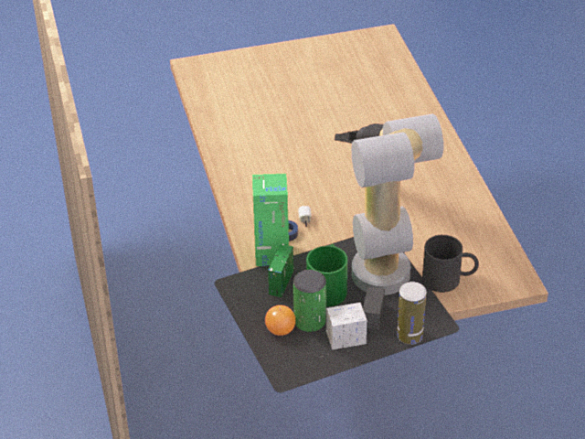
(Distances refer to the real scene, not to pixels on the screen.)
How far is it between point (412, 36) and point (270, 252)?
77.99 inches

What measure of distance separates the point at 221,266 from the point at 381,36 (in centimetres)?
80.5

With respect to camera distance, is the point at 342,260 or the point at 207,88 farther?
the point at 207,88

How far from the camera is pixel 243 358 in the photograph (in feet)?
11.772

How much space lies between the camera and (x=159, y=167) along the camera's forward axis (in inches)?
164.70

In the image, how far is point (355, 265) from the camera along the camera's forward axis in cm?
288.5

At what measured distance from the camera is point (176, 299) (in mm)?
3756

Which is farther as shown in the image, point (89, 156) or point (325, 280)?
point (89, 156)

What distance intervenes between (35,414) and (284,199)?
3.465 feet

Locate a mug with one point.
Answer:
[331, 271]

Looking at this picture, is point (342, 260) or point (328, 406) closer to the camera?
point (342, 260)

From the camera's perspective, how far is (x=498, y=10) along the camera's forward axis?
4.815m

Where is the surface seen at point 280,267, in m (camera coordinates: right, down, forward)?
(-0.026, 0.100, 2.827)

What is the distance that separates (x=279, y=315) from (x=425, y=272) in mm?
340

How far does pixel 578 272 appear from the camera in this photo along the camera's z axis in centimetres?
381.9

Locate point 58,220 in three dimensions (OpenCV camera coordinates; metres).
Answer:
(-0.693, 0.004, 4.006)

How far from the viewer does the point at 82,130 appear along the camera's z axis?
4.328 metres

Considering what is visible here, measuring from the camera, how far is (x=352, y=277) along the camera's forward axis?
2.898 m
